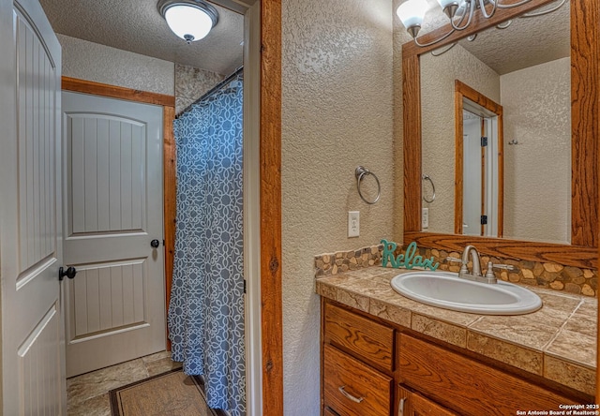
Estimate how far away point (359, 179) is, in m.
1.364
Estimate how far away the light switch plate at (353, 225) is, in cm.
134.4
